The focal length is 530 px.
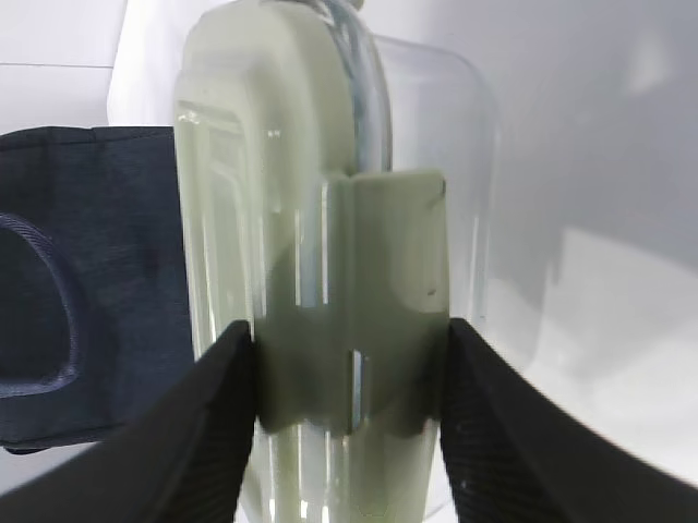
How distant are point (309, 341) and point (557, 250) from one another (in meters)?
0.084

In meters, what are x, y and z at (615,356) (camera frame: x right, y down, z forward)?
(0.069, 0.030, 0.140)

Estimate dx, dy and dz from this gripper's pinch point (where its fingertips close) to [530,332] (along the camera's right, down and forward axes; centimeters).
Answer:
(5.6, 0.2, 4.2)

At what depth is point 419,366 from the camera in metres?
0.104

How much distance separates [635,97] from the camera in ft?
0.412

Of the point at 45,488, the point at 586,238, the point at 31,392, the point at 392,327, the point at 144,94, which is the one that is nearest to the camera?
the point at 45,488

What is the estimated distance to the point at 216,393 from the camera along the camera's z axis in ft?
0.279

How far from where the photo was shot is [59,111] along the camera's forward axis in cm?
86.6

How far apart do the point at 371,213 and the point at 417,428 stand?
46 millimetres

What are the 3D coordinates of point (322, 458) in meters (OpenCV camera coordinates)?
(-0.006, 0.043, 0.106)

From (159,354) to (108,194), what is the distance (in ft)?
0.426

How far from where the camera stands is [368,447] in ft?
0.339

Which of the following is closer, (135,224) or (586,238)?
(586,238)

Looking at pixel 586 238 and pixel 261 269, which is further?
pixel 586 238

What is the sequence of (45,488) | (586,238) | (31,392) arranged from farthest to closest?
(31,392) → (586,238) → (45,488)

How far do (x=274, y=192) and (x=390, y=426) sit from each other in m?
0.051

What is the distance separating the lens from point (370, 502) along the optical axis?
10.6 cm

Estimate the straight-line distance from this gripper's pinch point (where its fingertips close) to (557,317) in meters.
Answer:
0.069

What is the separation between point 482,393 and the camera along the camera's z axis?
0.086 m

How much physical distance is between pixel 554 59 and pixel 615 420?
97mm

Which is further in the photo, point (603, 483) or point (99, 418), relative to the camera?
point (99, 418)

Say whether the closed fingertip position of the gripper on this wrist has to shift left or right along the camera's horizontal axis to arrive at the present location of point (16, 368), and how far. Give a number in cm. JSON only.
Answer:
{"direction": "left", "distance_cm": 21.9}

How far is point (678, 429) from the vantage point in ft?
0.423

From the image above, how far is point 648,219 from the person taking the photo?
5.01 inches

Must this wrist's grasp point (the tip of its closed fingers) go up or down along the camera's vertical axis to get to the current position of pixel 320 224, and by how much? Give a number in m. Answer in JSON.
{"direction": "up", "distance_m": 0.028}

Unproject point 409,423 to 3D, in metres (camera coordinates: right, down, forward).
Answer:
(0.011, 0.036, 0.106)

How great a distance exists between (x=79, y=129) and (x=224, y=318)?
34.5 cm
